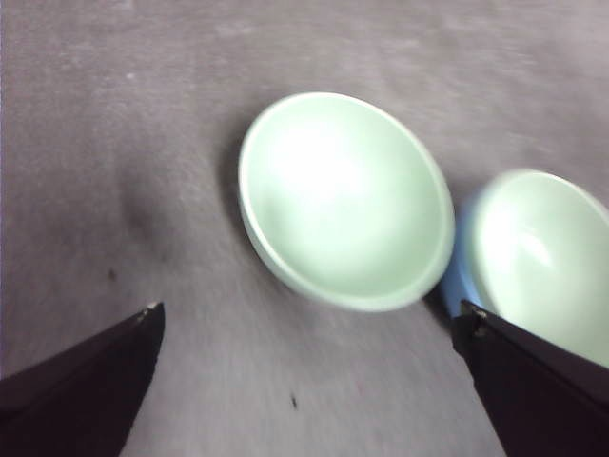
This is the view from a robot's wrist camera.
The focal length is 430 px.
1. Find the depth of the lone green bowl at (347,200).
310 mm
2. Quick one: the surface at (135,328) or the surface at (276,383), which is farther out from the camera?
the surface at (276,383)
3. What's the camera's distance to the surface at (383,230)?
298 mm
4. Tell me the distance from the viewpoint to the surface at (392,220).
299 mm
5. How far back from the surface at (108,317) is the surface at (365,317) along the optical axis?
58 mm
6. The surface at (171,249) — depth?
259 mm
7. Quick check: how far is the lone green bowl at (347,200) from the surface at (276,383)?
133 mm
